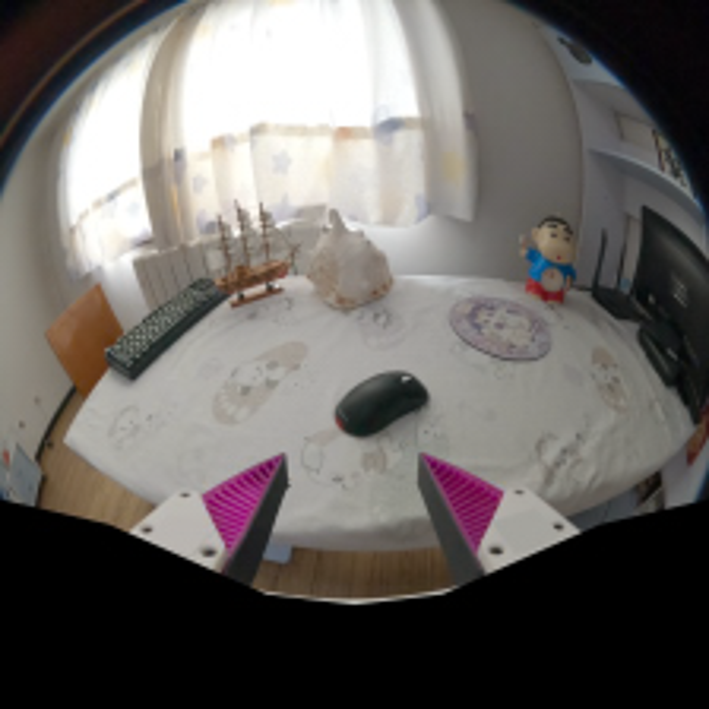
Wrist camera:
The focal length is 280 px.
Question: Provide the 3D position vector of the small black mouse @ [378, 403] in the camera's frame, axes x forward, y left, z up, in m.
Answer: (0.336, -0.029, -0.061)

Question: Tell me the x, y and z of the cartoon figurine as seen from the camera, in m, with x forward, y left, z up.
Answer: (0.485, -0.456, 0.228)

